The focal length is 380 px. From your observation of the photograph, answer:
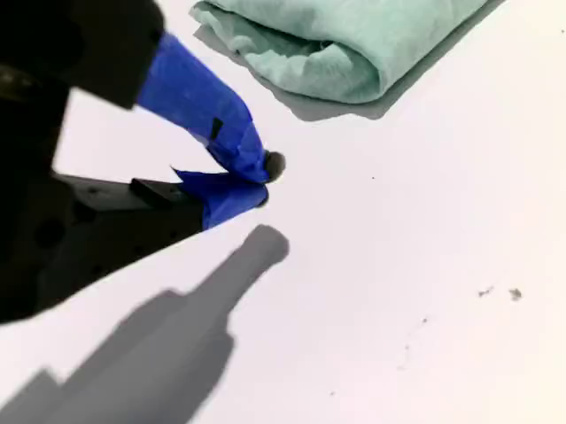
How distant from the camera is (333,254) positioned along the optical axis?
0.143 m

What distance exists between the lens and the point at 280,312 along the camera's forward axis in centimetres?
13.6

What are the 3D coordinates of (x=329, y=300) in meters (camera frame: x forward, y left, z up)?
(0.132, -0.016, -0.034)

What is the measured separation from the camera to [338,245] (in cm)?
14.4

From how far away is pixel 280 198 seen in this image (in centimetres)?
17.1

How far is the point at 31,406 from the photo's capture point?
0.150m

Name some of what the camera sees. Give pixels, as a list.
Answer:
- t-shirt (345, 43)

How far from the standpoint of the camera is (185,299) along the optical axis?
15.6 cm

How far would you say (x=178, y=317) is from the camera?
0.151 meters

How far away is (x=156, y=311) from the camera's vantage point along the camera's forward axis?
0.517 ft
